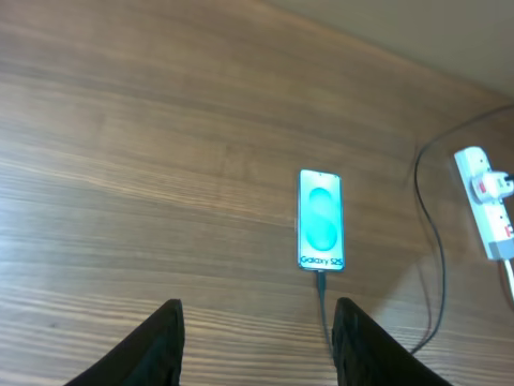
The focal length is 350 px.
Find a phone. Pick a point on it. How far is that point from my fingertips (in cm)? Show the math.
Where the fingertips would meet: at (257, 316), depth ≈ 9.5 cm
Phone: at (320, 208), depth ≈ 50.9 cm
Ahead = object depth - fingertip depth = 50.9 - 9.5 = 41.4 cm
Right of the fingertips ≈ 8.8 cm
Down from the fingertips ≈ -1.2 cm
Distance = √(ahead² + right² + down²) = √(41.4² + 8.8² + (-1.2)²) = 42.3 cm
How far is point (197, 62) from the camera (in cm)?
51.6
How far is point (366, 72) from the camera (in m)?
0.633
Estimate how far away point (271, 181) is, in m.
0.500
